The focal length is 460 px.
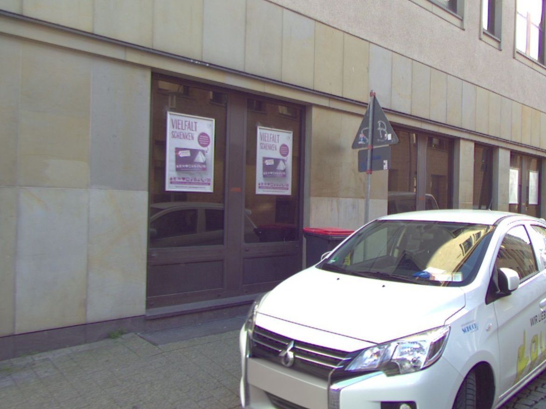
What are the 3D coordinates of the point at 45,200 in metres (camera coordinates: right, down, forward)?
(-2.10, -0.03, 4.43)

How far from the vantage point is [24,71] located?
430 centimetres

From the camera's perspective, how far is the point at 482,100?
384 inches

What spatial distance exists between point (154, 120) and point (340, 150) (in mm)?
2868

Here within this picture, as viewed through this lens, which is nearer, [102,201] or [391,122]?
[102,201]

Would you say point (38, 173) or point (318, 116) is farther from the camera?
point (318, 116)

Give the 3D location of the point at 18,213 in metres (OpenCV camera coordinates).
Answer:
(-2.26, 0.07, 4.30)

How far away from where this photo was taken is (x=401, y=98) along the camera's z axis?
787 centimetres

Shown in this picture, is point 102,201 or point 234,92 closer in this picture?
point 102,201

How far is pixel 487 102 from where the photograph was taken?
990 centimetres

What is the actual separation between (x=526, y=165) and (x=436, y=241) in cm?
881

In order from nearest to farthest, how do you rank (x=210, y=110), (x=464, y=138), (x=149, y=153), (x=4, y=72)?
(x=4, y=72) → (x=149, y=153) → (x=210, y=110) → (x=464, y=138)

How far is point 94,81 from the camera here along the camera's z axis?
4692 millimetres

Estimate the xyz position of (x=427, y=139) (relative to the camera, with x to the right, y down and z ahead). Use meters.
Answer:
(2.95, -1.19, 8.67)

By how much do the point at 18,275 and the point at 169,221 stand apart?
1.68 meters

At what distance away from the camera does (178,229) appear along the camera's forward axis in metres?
5.76

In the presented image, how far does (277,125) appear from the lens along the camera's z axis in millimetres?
6400

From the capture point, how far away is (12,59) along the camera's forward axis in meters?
4.24

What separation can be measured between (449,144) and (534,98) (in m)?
3.98

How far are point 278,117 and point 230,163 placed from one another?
1.02 metres

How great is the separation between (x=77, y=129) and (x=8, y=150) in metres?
0.63

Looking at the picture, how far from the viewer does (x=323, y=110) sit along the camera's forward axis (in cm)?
671

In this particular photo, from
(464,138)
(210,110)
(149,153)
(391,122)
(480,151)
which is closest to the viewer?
(149,153)
